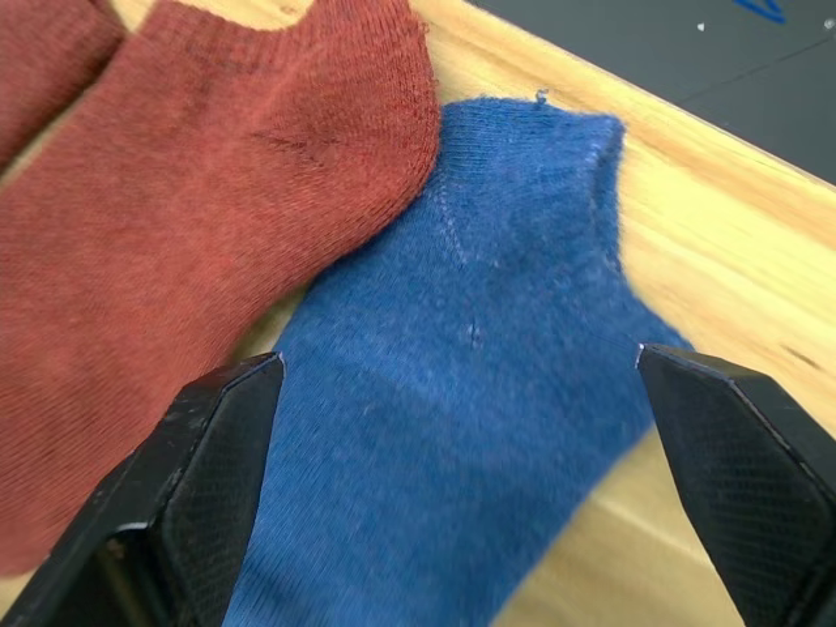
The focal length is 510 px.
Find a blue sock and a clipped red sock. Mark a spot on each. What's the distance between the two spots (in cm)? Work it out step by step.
Blue sock: pixel (463, 395), depth: about 13.0 cm
Clipped red sock: pixel (233, 156), depth: about 13.0 cm
Difference across the image: about 8.5 cm
Depth difference = 13.0 - 13.0 = 0.0 cm
Distance = sqrt(difference across the image^2 + depth difference^2) = sqrt(8.5^2 + 0.0^2) = 8.5 cm
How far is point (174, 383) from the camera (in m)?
0.13
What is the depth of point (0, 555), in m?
0.13
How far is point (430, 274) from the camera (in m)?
0.13
